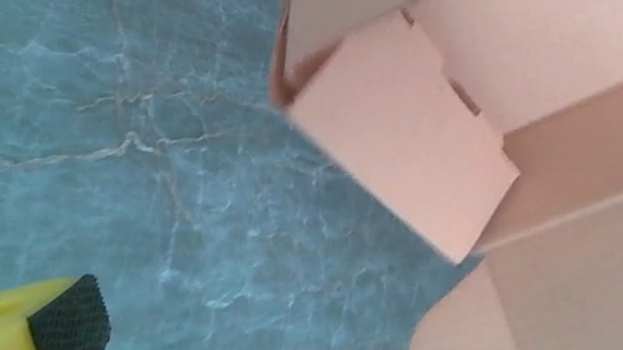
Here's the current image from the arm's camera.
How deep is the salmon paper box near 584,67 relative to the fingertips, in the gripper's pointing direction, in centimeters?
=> 10.9 cm
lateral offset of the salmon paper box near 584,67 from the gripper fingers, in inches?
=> right 2.7 in
